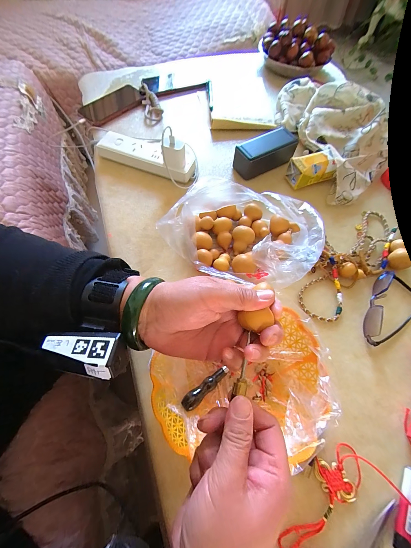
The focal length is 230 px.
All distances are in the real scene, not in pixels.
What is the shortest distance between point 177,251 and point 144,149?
273 mm

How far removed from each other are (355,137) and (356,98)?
11.1 centimetres

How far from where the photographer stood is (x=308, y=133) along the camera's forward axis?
20.23 inches

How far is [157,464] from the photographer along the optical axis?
0.277m

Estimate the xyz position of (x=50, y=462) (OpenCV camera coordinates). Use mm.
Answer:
(-251, 304, 375)

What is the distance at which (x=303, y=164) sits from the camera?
0.445 m

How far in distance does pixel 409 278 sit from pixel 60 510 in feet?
2.183

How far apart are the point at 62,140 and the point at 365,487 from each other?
1.186m

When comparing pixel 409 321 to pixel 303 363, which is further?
pixel 409 321

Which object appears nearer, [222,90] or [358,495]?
[358,495]

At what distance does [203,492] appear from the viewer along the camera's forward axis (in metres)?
0.160

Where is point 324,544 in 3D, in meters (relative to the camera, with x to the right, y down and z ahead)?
(0.128, 0.291, 0.249)

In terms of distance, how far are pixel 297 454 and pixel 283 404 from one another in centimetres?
6.1

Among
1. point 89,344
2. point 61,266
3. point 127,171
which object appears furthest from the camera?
point 127,171

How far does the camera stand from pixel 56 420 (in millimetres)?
408

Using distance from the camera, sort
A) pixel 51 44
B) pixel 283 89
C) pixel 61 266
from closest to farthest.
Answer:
pixel 61 266 → pixel 283 89 → pixel 51 44

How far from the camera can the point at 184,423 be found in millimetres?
272

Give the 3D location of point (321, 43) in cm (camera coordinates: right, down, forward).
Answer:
(32.0, -63.6, 64.0)

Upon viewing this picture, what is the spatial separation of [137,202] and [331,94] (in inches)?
21.41

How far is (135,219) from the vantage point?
0.428 metres

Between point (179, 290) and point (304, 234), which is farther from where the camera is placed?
point (304, 234)

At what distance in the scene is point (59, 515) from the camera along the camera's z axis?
1.161 feet

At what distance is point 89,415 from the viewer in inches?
18.30
